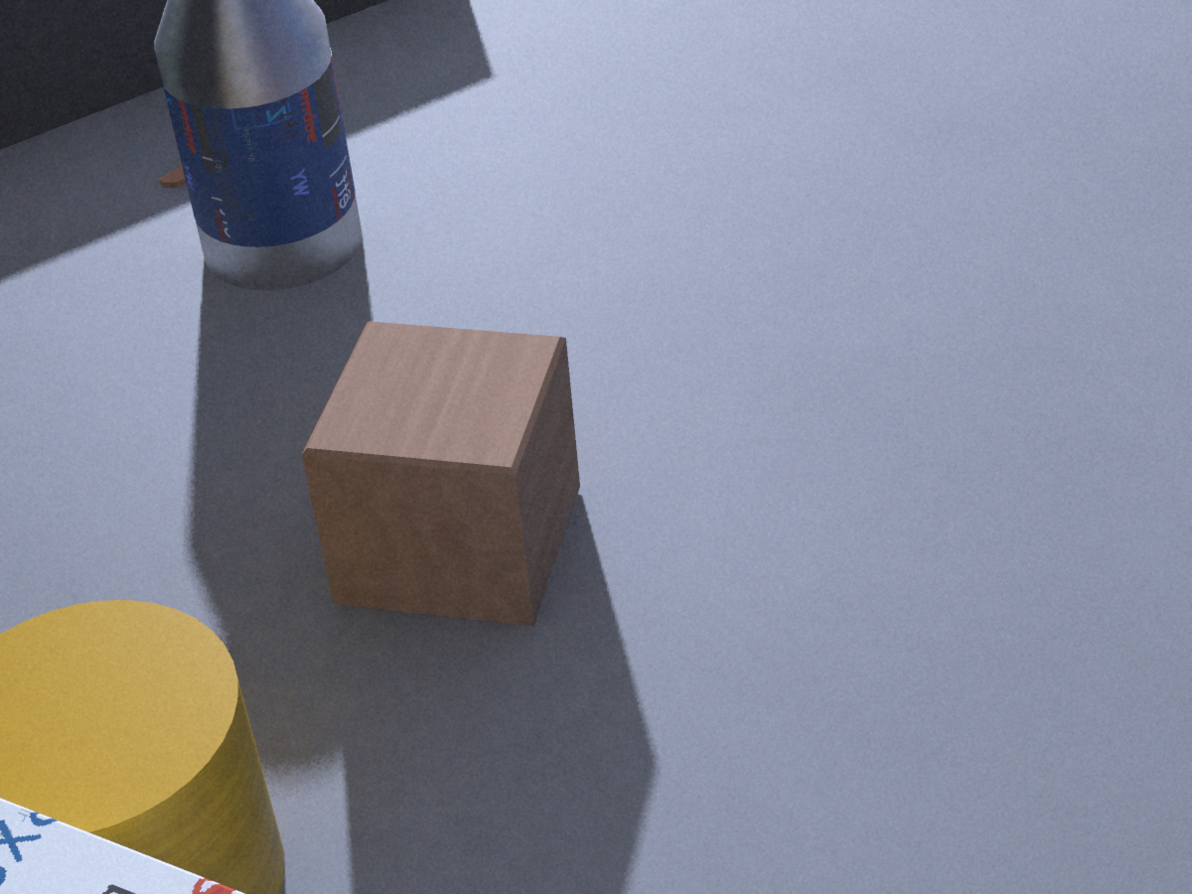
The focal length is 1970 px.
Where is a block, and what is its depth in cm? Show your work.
Location: (445, 471)
Edges: (429, 614), (452, 328)
Apparent size = √((452 - 429)² + (614 - 328)²) = 287 px
Real size ≈ 6.6 cm
Depth = focal length · real size / apparent size = 1970 · 6.6 / 287 = 45.3 cm
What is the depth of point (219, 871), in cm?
37.3
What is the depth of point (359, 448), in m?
0.430
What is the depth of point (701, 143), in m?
0.605
